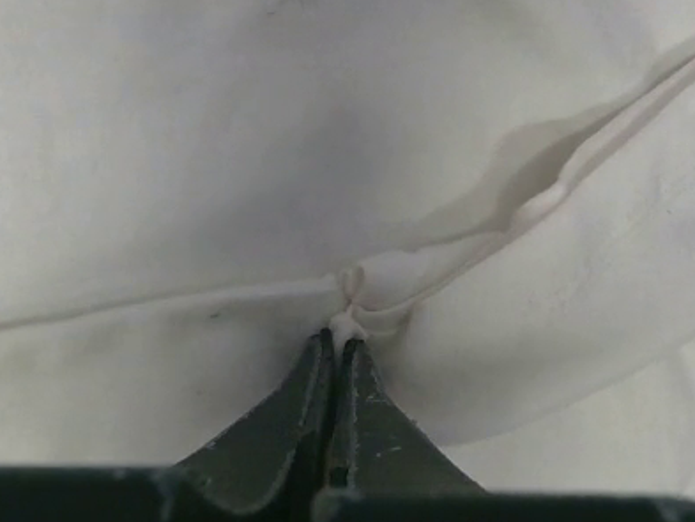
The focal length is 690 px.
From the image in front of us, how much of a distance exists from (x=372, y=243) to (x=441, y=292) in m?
0.02

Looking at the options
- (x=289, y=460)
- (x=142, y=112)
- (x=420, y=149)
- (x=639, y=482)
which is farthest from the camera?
(x=639, y=482)

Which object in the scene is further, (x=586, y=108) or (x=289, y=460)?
(x=586, y=108)

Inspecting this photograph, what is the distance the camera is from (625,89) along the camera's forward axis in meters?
0.17

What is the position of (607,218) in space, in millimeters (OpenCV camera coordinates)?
(64, -11, 169)

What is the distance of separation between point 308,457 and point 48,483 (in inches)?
2.17

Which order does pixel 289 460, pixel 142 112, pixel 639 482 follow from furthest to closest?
pixel 639 482 > pixel 142 112 > pixel 289 460

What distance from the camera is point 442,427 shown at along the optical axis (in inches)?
6.59

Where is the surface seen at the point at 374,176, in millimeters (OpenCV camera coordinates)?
(6, -18, 151)

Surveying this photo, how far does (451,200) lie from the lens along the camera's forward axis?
15.9 centimetres

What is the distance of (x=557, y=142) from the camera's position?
0.17 metres

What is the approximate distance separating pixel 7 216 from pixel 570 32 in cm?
12.7

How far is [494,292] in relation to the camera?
0.528 feet

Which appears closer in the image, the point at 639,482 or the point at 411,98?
the point at 411,98

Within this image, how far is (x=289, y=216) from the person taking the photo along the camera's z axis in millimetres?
146

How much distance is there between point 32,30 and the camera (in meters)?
0.12

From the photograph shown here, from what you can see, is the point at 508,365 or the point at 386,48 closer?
the point at 386,48

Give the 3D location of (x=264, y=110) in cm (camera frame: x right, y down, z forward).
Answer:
(-1.6, -3.0, 13.9)

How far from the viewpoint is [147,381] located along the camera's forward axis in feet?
0.46

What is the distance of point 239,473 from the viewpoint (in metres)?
0.08

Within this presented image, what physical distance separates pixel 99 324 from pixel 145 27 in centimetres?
5.7

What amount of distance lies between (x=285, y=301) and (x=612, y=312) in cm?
8.5

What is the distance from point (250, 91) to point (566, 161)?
0.08 metres
